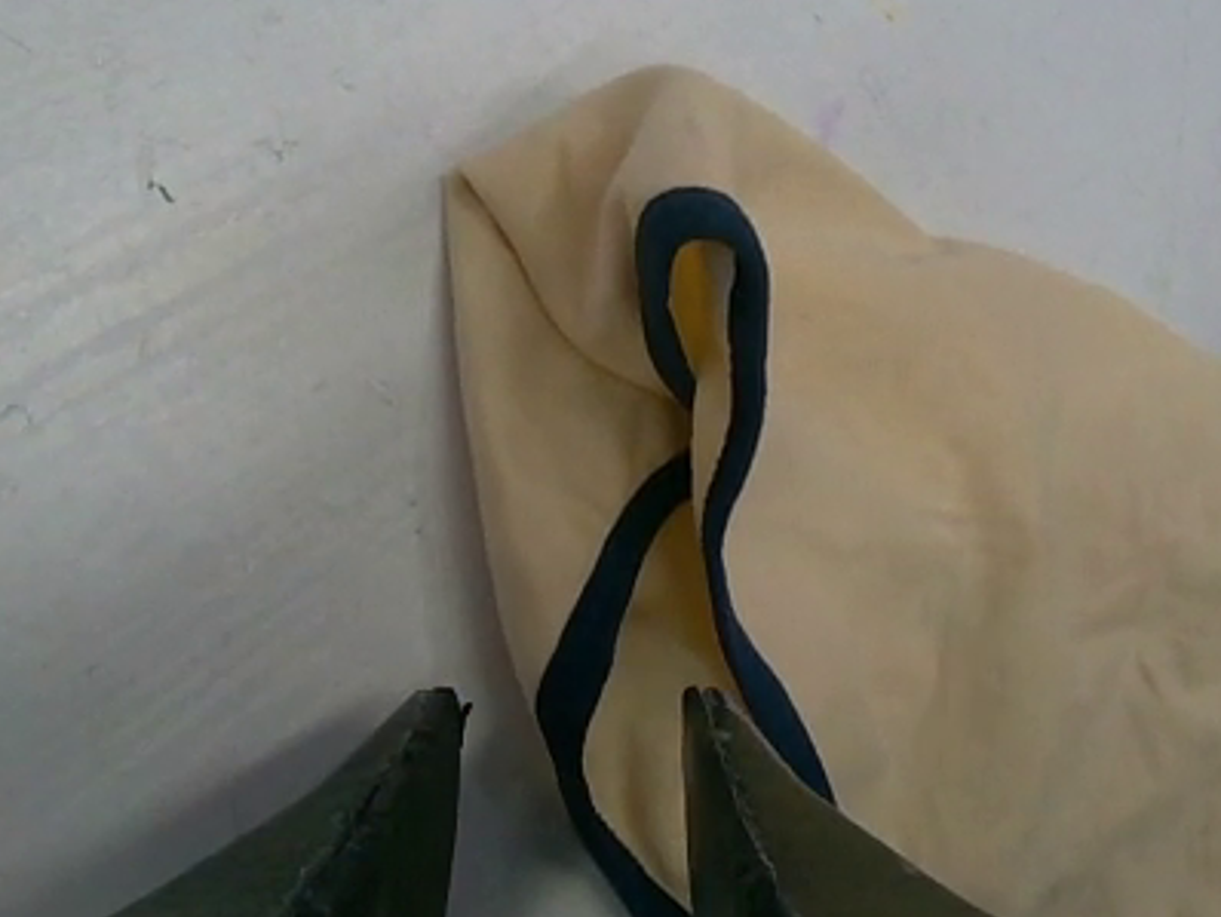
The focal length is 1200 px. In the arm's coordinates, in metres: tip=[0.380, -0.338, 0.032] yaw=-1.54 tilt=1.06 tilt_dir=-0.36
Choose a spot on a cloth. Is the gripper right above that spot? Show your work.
Cloth: pixel (820, 461)
Going straight down, the gripper lands at: (500, 693)
Offset right in the image: about 0.056 m
Offset up in the image: about 0.036 m
Image right, in the arm's axes = (cos(yaw), sin(yaw)) = (cos(-1.54), sin(-1.54)) = (0.031, -1.000)
Image up, in the arm's axes = (-sin(yaw), cos(yaw)) = (1.000, 0.031)
Move = offset right * image right + offset up * image up = 0.056 * (0.031, -1.000) + 0.036 * (1.000, 0.031) = (0.038, -0.055) m
New position = tip + move = (0.380, -0.338) + (0.038, -0.055) = (0.418, -0.393) m
Length of the move = sqrt(0.038^2 + (-0.055)^2) = 0.067 m
Lined up (within 0.02 m)? 0.067 >= 0.02, so no
